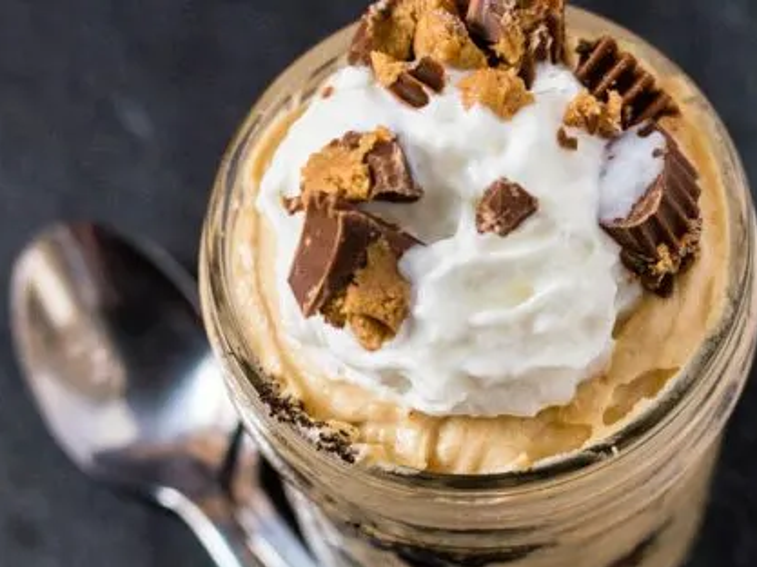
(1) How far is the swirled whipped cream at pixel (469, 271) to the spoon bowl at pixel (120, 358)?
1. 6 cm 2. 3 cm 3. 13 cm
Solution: 3
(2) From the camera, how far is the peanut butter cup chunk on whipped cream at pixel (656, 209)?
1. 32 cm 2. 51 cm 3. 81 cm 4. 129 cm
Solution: 1
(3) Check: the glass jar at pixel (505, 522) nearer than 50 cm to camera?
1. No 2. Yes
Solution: 2
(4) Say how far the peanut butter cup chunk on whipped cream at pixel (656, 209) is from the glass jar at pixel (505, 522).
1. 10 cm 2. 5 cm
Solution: 2
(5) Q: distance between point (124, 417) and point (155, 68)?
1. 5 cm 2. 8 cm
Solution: 2
